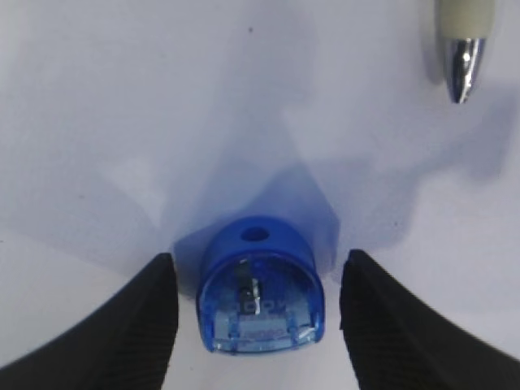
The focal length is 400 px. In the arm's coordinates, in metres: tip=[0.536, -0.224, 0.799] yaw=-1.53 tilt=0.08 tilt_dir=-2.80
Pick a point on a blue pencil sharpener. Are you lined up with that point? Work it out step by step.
Blue pencil sharpener: pixel (260, 288)
Spot straight below the gripper: (257, 263)
Offset right in the image ≈ 0.000 m
Offset up in the image ≈ 0.003 m
Image right, in the arm's axes = (cos(yaw), sin(yaw)) = (cos(-1.53), sin(-1.53)) = (0.041, -0.999)
Image up, in the arm's axes = (-sin(yaw), cos(yaw)) = (0.999, 0.041)
Move = offset right · image right + offset up · image up = 0.000 · (0.041, -0.999) + 0.003 · (0.999, 0.041) = (0.003, 0.000) m
Goal = tip + move = (0.536, -0.224) + (0.003, 0.000) = (0.539, -0.224) m
Distance to move = √(0.003² + 0.000²) = 0.003 m
Lined up (within 0.02 m)? 0.003 < 0.02, so yes
